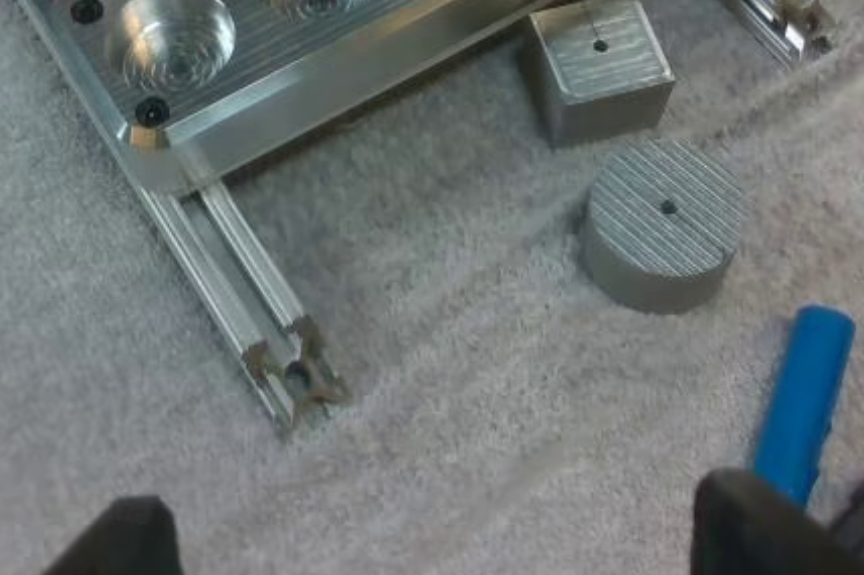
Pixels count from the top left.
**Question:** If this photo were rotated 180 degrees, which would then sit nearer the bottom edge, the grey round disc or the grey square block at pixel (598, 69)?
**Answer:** the grey square block

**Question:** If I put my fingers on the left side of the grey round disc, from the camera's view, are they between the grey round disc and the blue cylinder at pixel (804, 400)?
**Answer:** no

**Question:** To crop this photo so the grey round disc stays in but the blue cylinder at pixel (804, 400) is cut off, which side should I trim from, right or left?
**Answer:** right

